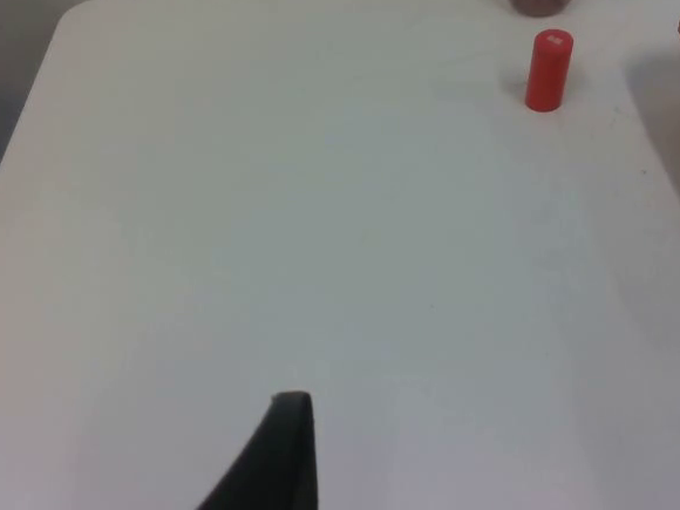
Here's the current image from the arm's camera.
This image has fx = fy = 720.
To pick up the red cylinder @ (548,70), how wide is it across? -> Approximately 2.9 cm.
How big is the red cylinder @ (548,70) along its longest side? -> Approximately 6.7 cm.
Camera distance of the red cylinder @ (548,70)? -> Approximately 57.2 cm.
